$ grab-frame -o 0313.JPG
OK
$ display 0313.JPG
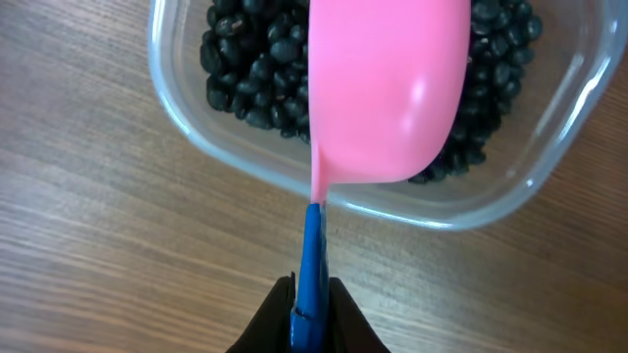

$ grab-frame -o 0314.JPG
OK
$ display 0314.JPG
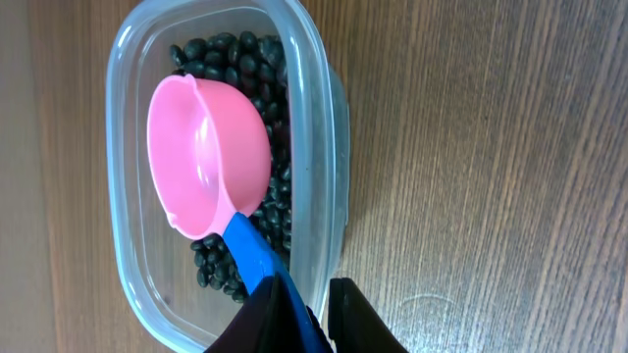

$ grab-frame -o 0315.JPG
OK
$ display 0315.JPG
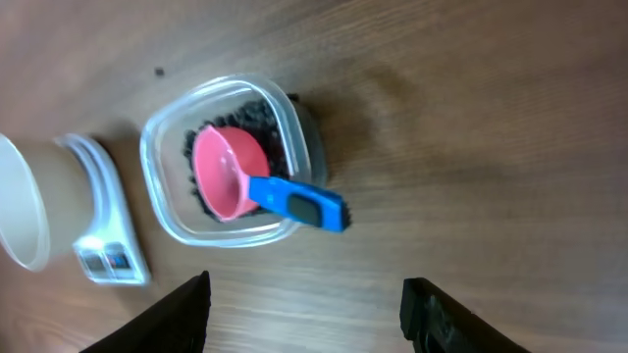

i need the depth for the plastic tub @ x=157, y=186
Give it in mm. 280
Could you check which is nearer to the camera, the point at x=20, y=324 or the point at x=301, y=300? point at x=301, y=300
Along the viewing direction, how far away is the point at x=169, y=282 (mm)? 426
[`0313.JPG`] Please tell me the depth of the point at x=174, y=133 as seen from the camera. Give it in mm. 189
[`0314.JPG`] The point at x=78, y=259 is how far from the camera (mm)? 343
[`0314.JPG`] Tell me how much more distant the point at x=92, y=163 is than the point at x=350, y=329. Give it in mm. 246
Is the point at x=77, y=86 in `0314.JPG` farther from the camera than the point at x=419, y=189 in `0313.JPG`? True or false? true
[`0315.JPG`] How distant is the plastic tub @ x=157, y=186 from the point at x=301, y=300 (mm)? 173
